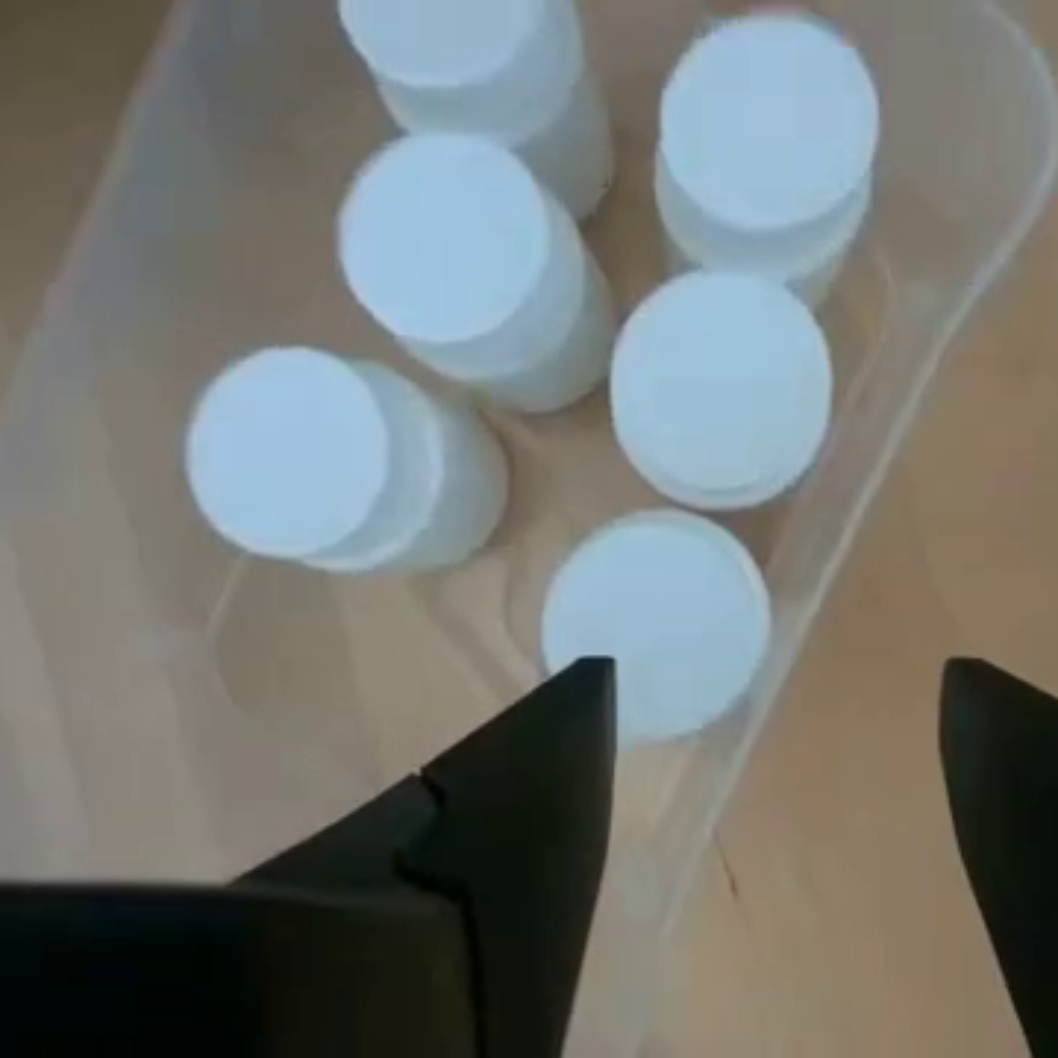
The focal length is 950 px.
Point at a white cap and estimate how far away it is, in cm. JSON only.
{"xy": [659, 603], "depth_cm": 15.4}
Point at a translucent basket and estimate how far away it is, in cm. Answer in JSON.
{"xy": [148, 703], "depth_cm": 23.4}
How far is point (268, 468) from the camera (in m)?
0.159
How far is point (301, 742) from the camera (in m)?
0.231
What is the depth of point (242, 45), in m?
0.234
